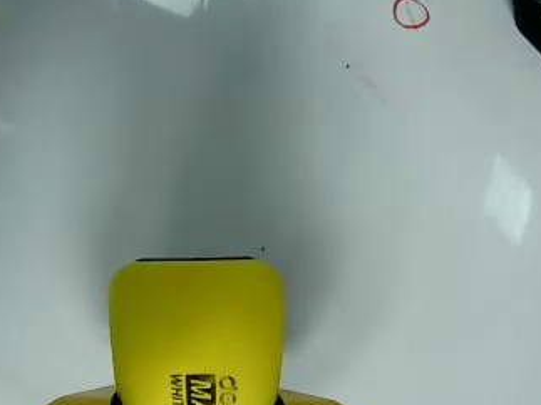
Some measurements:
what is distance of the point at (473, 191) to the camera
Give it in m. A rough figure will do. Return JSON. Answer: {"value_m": 0.18}
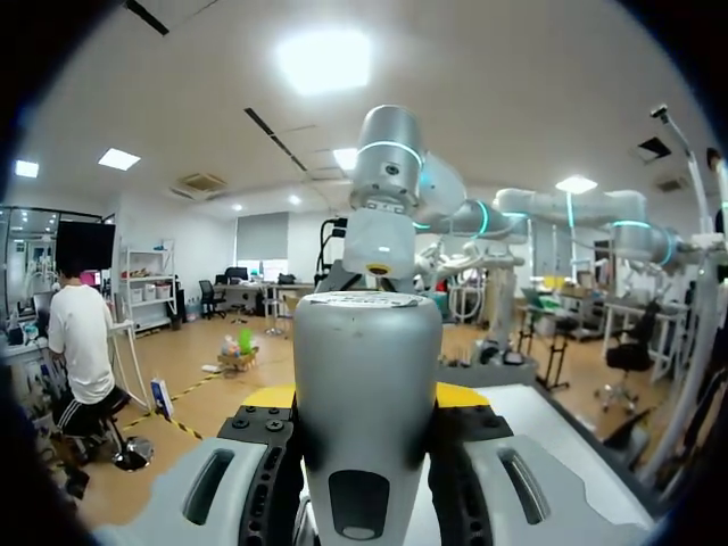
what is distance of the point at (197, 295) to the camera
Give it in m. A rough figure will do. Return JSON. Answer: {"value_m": 4.29}
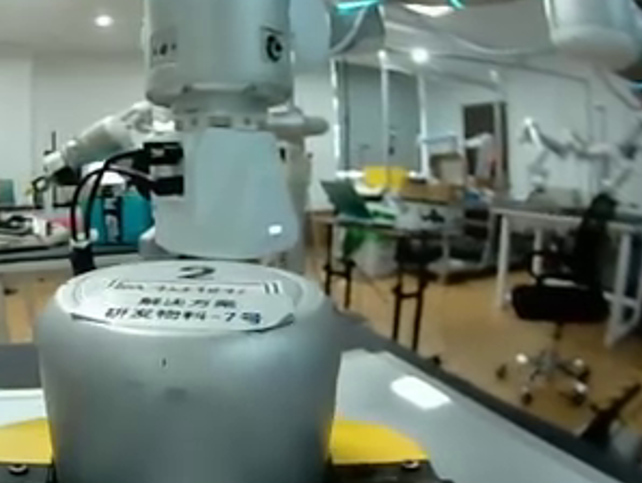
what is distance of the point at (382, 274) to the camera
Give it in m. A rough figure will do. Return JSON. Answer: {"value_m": 4.07}
